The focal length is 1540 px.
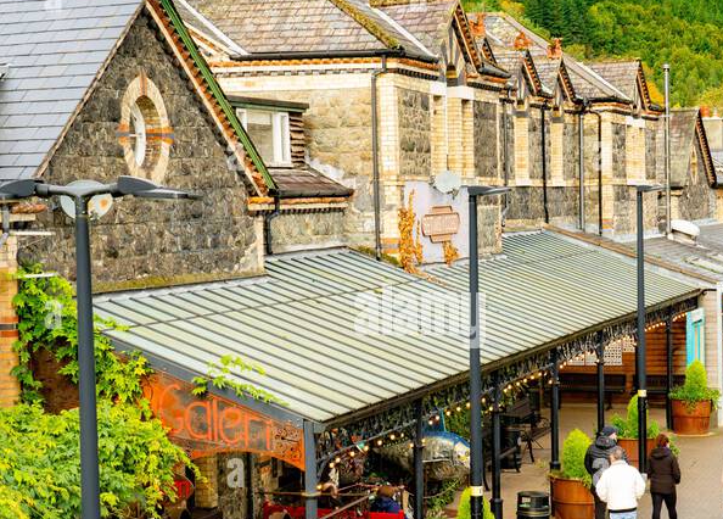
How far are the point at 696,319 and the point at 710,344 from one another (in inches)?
43.0

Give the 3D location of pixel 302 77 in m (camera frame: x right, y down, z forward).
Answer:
(-0.97, -3.00, 25.84)

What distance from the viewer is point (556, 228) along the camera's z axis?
1448 inches

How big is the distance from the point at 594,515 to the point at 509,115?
12185 mm

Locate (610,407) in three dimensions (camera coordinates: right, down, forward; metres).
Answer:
(6.07, 3.60, 37.29)

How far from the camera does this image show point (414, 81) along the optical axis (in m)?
26.4

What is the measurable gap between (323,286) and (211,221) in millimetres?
2702

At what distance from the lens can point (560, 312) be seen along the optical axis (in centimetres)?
2596

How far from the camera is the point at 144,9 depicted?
17.4 meters

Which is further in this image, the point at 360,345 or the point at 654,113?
the point at 654,113

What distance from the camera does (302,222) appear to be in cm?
2332

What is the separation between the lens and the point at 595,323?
25829 millimetres

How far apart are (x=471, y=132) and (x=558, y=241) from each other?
22.8 feet

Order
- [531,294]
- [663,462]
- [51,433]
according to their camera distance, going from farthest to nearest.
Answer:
[531,294] → [663,462] → [51,433]

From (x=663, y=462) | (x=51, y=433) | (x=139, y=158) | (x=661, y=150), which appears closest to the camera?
(x=51, y=433)

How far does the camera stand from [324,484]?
66.5 feet

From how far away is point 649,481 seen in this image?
23721 millimetres

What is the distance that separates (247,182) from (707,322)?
19769 mm

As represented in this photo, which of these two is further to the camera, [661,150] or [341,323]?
[661,150]

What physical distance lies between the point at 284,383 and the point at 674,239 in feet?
101

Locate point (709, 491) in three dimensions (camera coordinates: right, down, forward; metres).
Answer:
(5.81, 3.86, 25.38)

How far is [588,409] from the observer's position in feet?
119

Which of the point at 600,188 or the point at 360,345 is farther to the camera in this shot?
the point at 600,188
